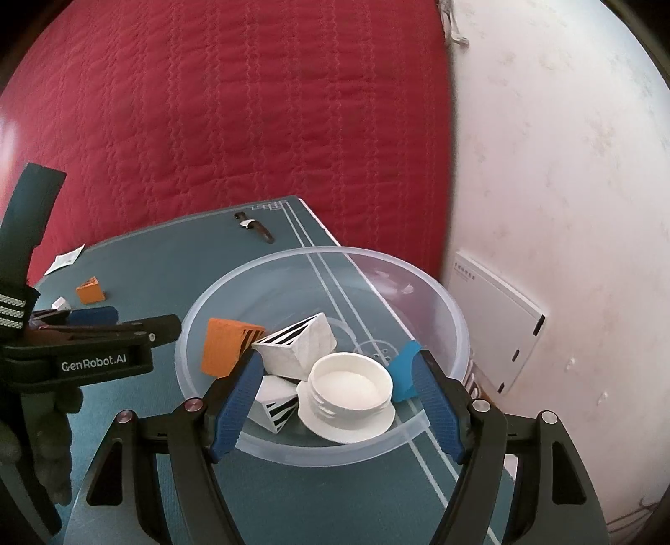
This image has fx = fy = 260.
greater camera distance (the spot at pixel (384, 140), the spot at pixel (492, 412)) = the spot at pixel (384, 140)
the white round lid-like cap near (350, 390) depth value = 14.8 cm
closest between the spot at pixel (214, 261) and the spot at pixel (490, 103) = the spot at pixel (214, 261)
